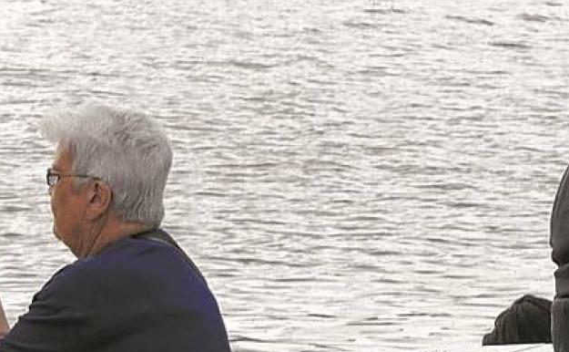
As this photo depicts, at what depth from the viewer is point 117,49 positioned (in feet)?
173

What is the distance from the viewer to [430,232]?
108 feet

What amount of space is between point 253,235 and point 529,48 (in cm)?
2368

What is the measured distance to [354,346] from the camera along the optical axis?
25.0 m

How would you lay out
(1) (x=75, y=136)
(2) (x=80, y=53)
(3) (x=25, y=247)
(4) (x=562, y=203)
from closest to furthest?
(1) (x=75, y=136) → (4) (x=562, y=203) → (3) (x=25, y=247) → (2) (x=80, y=53)

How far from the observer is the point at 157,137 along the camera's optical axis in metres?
9.88

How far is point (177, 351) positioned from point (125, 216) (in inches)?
11.7

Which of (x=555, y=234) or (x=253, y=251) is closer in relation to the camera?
(x=555, y=234)

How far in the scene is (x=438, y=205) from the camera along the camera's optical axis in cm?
3505

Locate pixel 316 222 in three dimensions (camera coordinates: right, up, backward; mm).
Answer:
(203, -298, -33283)

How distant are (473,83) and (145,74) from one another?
10.4 feet

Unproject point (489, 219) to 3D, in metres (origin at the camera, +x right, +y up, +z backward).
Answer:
(1.33, -0.28, -34.01)

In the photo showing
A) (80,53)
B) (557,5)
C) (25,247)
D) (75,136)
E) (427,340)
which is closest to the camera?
(75,136)

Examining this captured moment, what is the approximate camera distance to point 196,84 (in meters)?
47.3

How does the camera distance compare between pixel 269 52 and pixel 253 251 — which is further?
pixel 269 52

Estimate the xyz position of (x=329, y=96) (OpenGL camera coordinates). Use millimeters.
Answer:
(396, 707, -46444)

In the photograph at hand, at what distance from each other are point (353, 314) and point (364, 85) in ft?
71.1

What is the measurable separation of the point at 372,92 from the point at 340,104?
184 centimetres

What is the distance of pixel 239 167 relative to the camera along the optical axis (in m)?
37.7

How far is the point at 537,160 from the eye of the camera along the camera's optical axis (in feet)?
131

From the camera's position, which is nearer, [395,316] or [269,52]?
[395,316]

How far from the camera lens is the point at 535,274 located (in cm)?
2954

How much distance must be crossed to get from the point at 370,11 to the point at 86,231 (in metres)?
51.5
